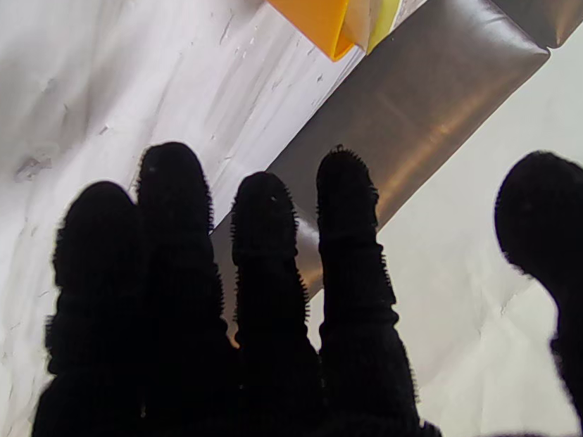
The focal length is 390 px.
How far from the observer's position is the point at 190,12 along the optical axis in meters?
0.170

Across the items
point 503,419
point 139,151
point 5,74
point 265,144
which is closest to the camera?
point 5,74

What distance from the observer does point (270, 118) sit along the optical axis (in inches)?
15.57

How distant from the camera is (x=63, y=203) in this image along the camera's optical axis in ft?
0.646

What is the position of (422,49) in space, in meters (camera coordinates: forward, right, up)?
(0.545, 0.183, 0.237)

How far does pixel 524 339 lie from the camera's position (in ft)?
1.726

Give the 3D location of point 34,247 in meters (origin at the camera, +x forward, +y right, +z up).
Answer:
(0.204, -0.142, -0.016)

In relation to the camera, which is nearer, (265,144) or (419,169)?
(265,144)

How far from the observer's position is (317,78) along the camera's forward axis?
1.411 feet

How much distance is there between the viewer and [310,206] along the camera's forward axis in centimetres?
56.3

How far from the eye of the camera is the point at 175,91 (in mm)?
208

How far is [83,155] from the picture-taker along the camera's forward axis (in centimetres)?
18.1

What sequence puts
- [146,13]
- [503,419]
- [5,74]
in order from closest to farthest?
[5,74] < [146,13] < [503,419]

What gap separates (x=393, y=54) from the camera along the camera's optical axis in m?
0.549

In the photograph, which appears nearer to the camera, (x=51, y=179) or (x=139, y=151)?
(x=51, y=179)

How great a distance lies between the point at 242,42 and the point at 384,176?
0.361 meters

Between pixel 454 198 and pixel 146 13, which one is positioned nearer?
pixel 146 13

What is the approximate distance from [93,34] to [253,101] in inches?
7.44

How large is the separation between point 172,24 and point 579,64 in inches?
22.96

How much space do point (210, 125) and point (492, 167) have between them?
0.422 metres

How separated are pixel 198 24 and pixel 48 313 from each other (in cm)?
24.5

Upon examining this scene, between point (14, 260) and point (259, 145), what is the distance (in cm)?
28.7

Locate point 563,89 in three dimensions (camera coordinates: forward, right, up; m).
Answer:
(0.532, 0.365, 0.174)
